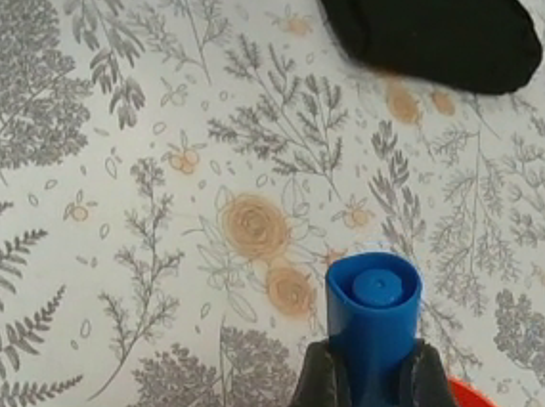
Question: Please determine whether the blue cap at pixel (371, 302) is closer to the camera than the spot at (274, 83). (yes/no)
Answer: yes

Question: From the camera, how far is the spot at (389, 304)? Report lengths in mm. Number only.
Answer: 125

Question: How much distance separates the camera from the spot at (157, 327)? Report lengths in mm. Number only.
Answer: 373

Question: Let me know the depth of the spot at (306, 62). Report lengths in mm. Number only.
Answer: 499

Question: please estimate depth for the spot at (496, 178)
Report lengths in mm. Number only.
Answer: 531

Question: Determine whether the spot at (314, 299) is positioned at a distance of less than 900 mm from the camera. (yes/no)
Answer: yes

